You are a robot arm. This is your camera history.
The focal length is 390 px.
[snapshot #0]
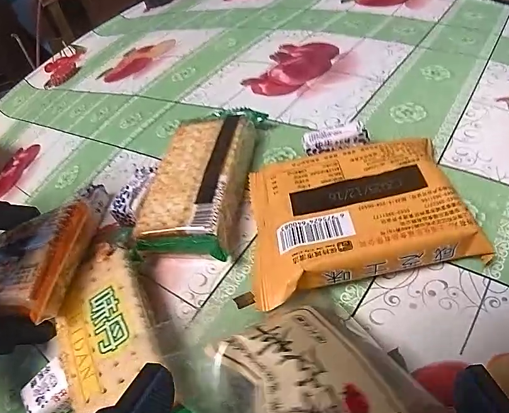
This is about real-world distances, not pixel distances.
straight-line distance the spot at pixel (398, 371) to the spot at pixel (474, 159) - 0.131 meters
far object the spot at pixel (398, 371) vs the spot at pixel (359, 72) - The spot at pixel (359, 72)
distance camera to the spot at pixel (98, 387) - 0.133 meters
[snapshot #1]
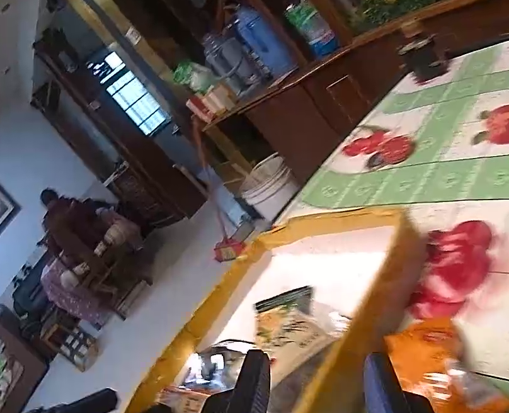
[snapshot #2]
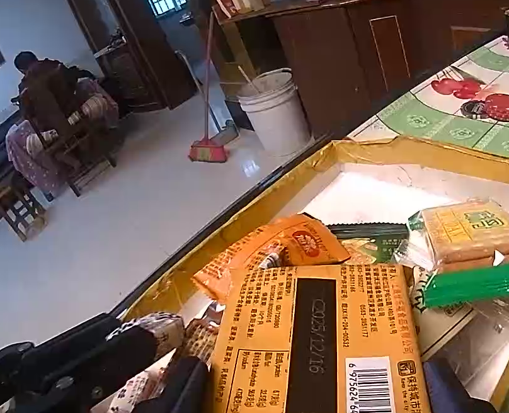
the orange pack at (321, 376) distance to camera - 0.102 meters
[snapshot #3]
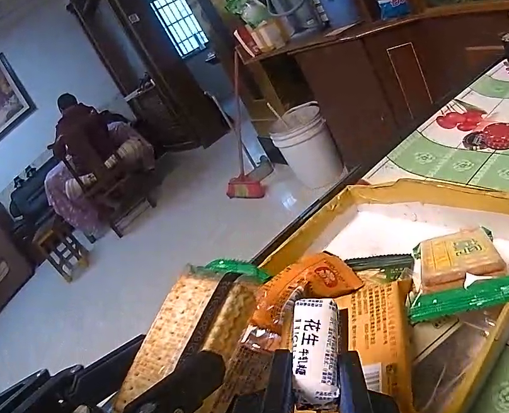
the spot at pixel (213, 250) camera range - 2.104 meters
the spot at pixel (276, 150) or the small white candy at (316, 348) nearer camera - The small white candy at (316, 348)
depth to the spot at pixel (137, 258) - 2.581 meters
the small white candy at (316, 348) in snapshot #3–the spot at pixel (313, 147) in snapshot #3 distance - 1.877 meters
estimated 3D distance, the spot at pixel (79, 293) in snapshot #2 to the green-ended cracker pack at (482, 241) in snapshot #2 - 2.011 meters
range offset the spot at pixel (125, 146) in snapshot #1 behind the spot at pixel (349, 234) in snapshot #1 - 3.408 meters
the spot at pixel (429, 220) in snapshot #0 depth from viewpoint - 0.143 meters
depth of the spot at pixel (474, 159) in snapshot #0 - 0.183 meters
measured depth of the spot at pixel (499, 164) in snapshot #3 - 0.314 meters
